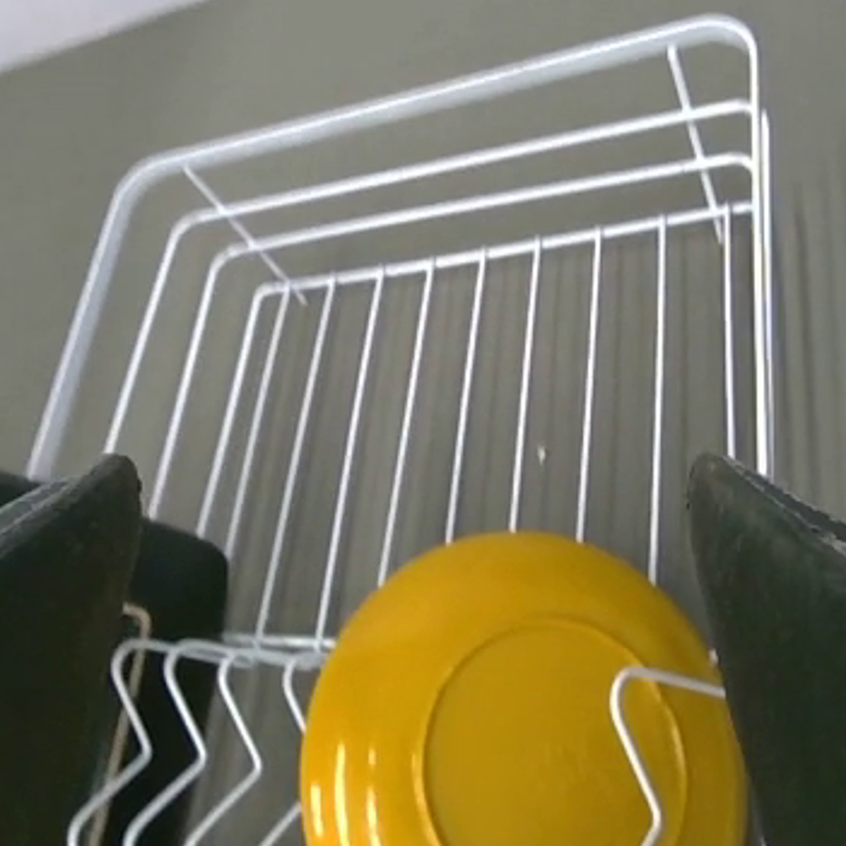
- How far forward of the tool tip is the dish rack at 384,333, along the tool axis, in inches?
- 9.8 inches
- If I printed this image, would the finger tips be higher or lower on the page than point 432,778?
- higher
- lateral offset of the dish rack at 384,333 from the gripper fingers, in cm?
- 2.3 centimeters to the left
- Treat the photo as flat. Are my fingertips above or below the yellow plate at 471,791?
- above
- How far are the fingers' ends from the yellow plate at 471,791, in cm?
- 16.5 centimeters
